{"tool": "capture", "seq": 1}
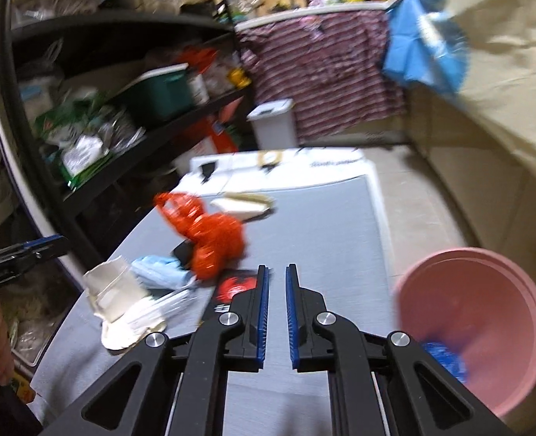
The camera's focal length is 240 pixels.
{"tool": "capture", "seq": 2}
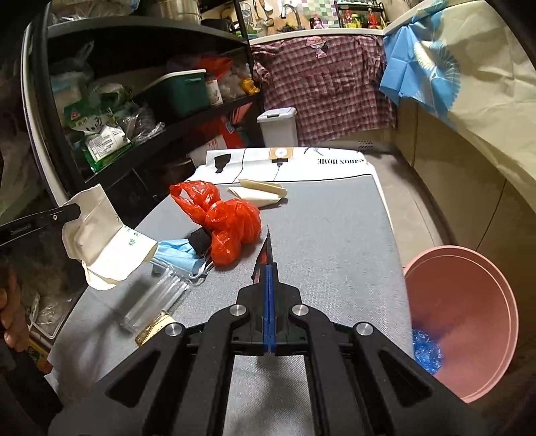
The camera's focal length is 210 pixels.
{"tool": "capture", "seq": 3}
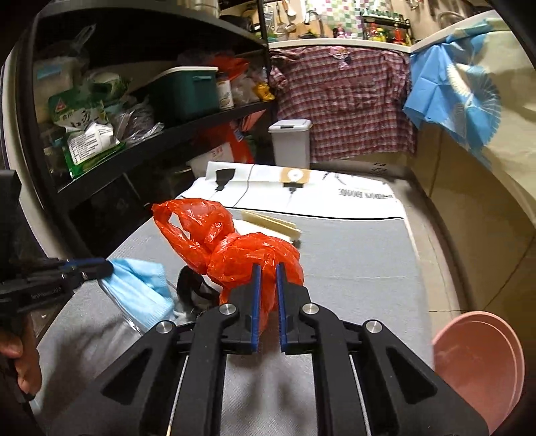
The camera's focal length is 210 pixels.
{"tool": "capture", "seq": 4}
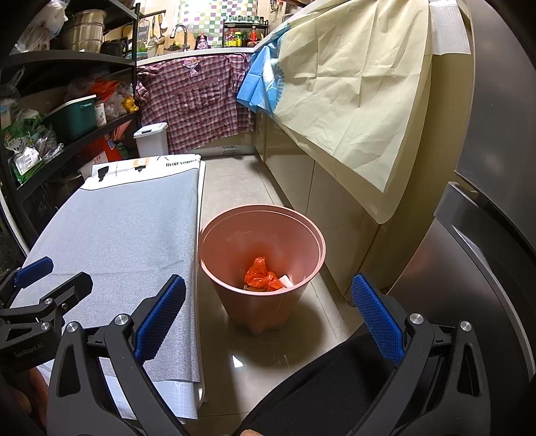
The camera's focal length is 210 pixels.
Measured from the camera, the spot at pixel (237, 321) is 45.9 centimetres away.
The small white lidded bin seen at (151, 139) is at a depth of 102.9 centimetres.
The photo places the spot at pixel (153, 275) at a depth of 26.5 centimetres.
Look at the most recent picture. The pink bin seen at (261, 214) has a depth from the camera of 50.0 centimetres.
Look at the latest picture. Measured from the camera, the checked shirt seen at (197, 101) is 115.3 centimetres away.
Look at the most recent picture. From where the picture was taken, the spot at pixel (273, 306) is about 33.4 centimetres away.
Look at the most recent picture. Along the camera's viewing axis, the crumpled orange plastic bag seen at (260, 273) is 53.5 centimetres out.
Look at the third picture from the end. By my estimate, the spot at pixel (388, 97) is 79.5 centimetres from the camera.
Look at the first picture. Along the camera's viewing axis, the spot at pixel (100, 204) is 54.1 centimetres out.
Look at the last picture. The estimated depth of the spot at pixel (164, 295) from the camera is 8.5 centimetres.
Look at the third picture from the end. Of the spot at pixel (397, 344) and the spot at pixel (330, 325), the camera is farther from the spot at pixel (397, 344).
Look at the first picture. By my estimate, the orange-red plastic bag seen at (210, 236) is 28.9 centimetres from the camera.
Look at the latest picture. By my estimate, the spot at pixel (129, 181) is 51.7 centimetres from the camera.
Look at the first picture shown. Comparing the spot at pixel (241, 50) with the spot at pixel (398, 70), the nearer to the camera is the spot at pixel (398, 70).
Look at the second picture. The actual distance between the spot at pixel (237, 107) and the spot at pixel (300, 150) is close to 55.0 centimetres.
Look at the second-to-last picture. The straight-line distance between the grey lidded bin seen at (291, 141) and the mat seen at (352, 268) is 84.7 centimetres.
